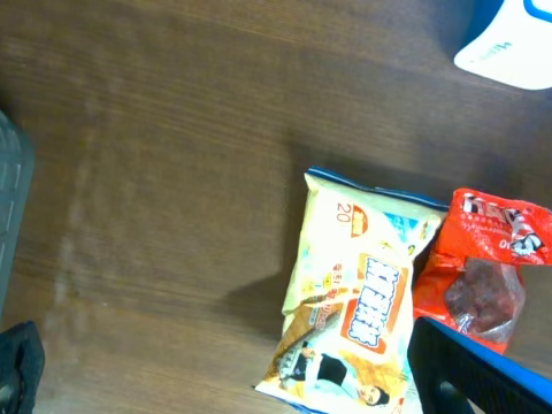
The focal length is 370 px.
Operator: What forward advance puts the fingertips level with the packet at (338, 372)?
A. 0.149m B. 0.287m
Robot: A. 0.149m
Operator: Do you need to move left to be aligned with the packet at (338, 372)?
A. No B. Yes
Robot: A. No
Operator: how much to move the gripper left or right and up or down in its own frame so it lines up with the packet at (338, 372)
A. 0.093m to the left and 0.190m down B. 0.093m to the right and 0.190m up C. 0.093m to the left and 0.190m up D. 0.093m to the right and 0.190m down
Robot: D. 0.093m to the right and 0.190m down
